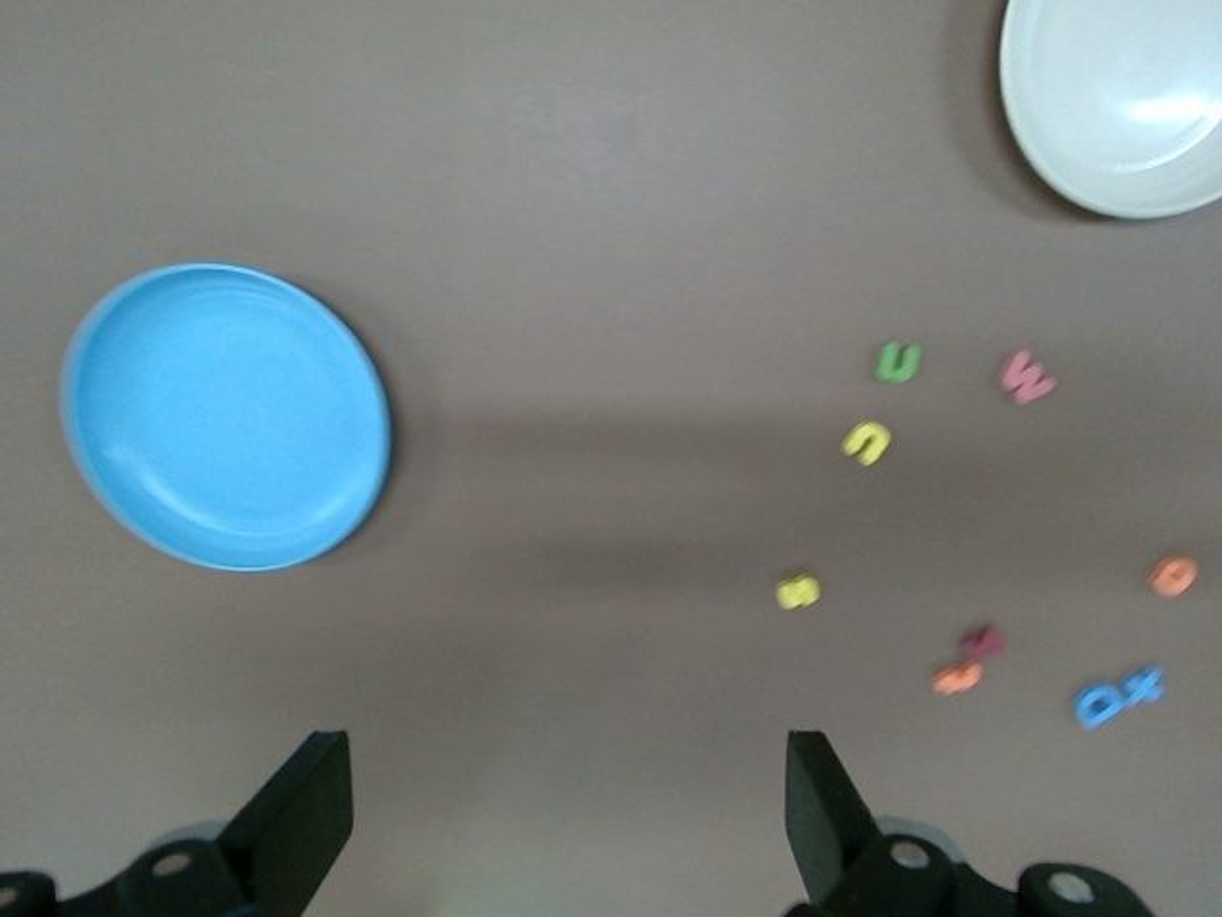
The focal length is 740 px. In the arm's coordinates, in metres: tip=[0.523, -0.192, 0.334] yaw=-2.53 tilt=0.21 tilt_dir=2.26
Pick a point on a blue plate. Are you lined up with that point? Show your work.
Blue plate: pixel (226, 419)
Where the gripper would land: (591, 410)
Gap right in the picture ≈ -0.237 m
Gap up in the picture ≈ 0.004 m
Picture right, in the arm's axes = (cos(yaw), sin(yaw)) = (cos(-2.53), sin(-2.53)) = (-0.819, -0.574)
Picture up, in the arm's axes = (-sin(yaw), cos(yaw)) = (0.574, -0.819)
Move = gap right * picture right + gap up * picture up = -0.237 * (-0.819, -0.574) + 0.004 * (0.574, -0.819) = (0.196, 0.133) m
Goal = tip + move = (0.523, -0.192) + (0.196, 0.133) = (0.719, -0.059) m
Distance to move = sqrt(0.196^2 + 0.133^2) = 0.237 m
Lined up (within 0.02 m)? 0.237 >= 0.02, so no
